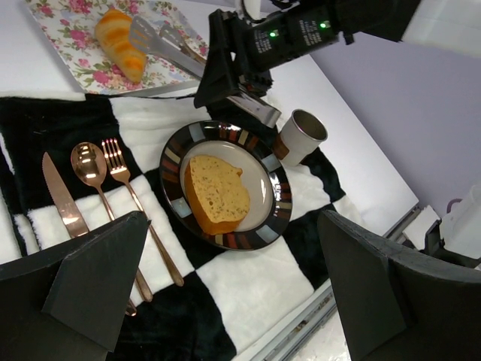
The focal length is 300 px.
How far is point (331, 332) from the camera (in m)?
0.433
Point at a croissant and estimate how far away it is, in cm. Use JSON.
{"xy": [113, 29], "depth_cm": 46.3}
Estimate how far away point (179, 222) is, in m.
0.393
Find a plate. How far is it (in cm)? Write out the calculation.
Location: (224, 141)
Edge pixels: (182, 128), (269, 244)
Apparent size = sqrt((269 - 182)^2 + (244 - 128)^2) = 145 px
Real size: about 21.8 cm
Depth = focal length * real size / apparent size = 300 * 21.8 / 145 = 45.1 cm
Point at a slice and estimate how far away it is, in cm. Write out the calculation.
Location: (218, 197)
Edge pixels: (206, 155), (228, 232)
Apparent size = sqrt((228 - 206)^2 + (232 - 155)^2) = 80 px
Real size: about 11.9 cm
Depth = focal length * real size / apparent size = 300 * 11.9 / 80 = 44.6 cm
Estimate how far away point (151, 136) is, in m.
0.436
